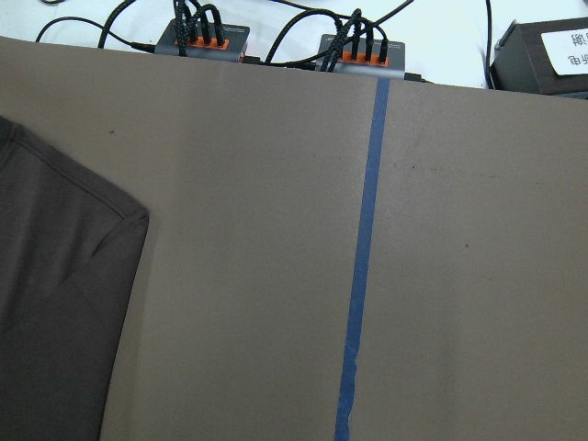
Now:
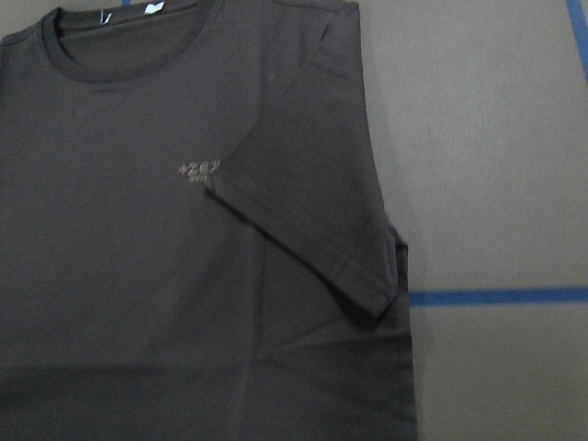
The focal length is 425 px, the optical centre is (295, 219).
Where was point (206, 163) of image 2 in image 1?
out of view
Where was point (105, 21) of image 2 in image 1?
out of view
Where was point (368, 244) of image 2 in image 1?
out of view
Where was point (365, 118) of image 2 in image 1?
[107, 373]
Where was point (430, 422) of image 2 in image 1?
out of view
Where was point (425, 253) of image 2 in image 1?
out of view
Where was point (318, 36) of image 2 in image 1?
[94, 244]
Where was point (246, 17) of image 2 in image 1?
[27, 190]
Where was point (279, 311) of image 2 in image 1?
out of view
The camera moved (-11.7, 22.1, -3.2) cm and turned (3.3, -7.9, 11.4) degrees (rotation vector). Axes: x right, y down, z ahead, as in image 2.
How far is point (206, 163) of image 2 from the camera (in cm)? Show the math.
Same point in image 1: out of view, so can't triangulate
Depth by eye ≈ 34.9 cm
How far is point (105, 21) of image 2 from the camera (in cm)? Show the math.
Same point in image 1: out of view, so can't triangulate
Depth by eye ≈ 42.9 cm
